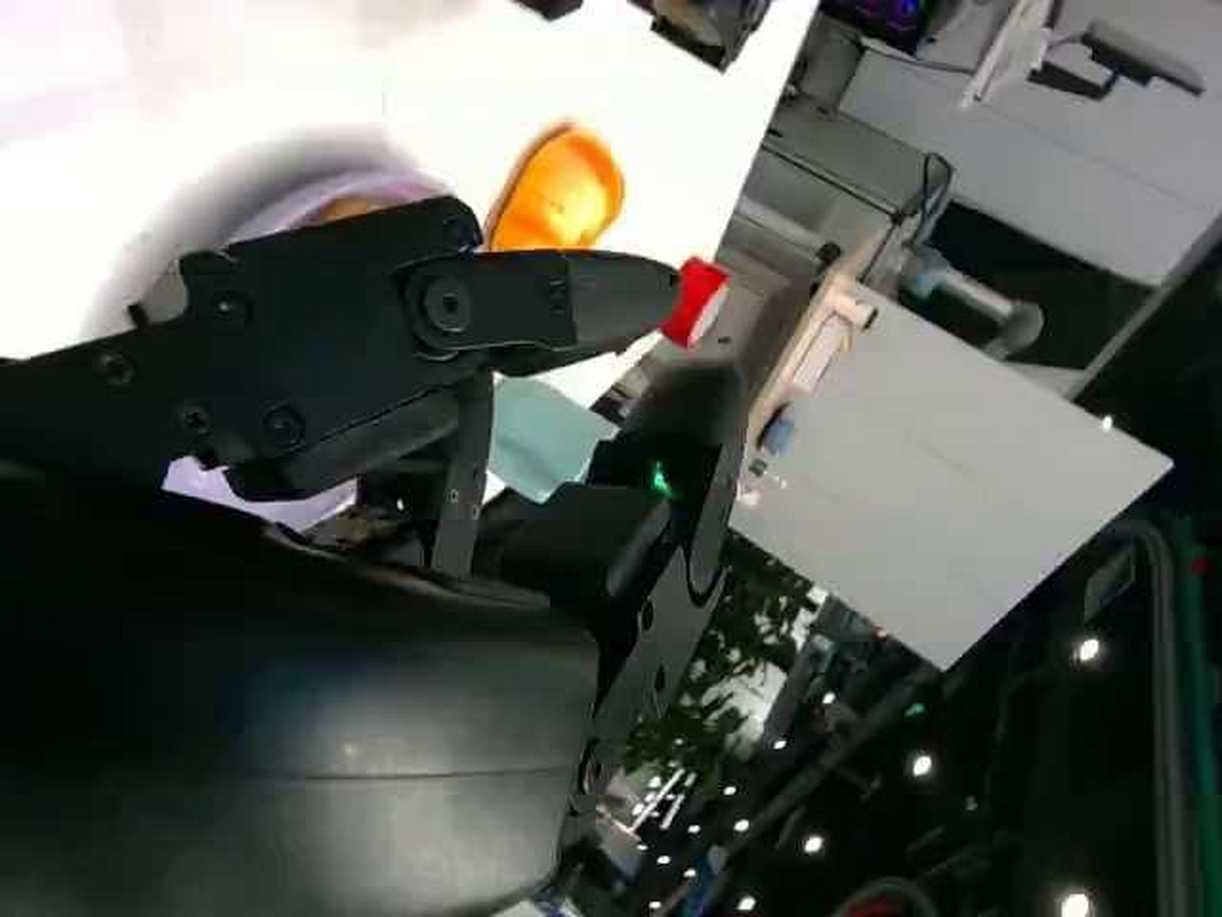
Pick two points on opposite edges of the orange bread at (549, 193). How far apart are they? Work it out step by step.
Real size ~ 6.3 cm
Opposite edges: (512, 175), (609, 224)
Size in the image = sqrt((609 - 512)**2 + (224 - 175)**2) = 109 px
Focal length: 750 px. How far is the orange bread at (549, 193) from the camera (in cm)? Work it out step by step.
Distance = focal length * real size / size in the image = 750 * 6.3 / 109 = 43.3 cm
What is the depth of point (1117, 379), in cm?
311.1
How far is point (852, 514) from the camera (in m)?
2.29
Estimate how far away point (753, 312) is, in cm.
182.4
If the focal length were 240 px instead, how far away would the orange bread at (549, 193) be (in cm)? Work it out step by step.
Distance = focal length * real size / size in the image = 240 * 6.3 / 109 = 13.9 cm
